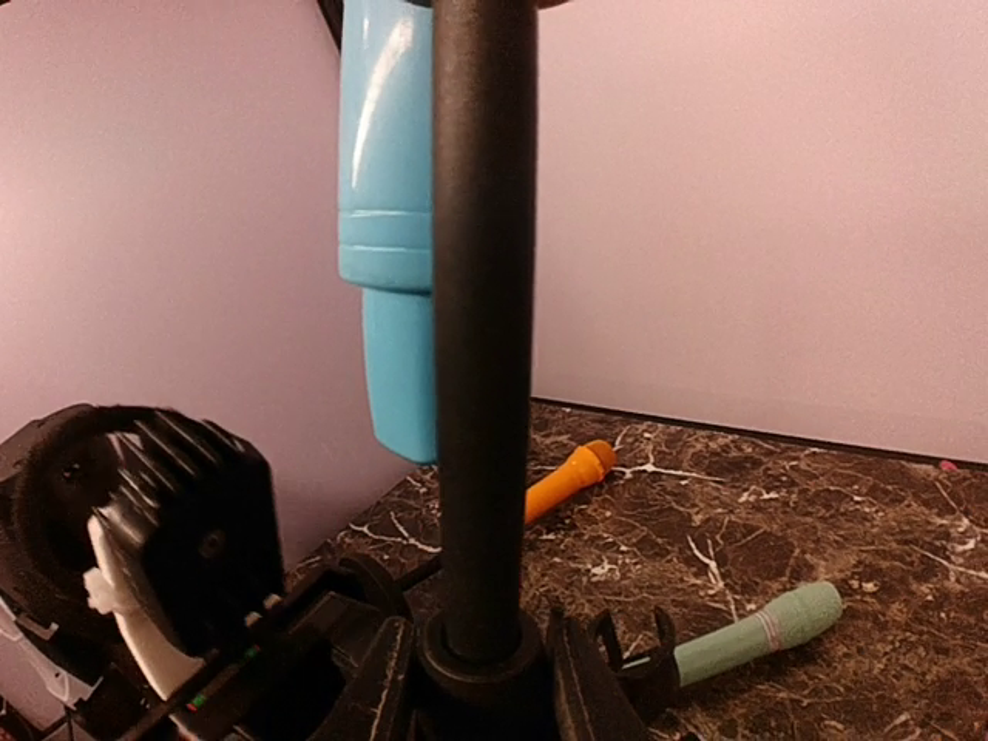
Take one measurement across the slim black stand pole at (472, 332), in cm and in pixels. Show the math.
Physical span ≈ 1.1 cm
Edges: (436, 332), (531, 332)
Span in pixels = 531 − 436 = 95 px
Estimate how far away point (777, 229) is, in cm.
46.0
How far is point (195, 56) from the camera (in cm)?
59.1
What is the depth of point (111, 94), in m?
0.525
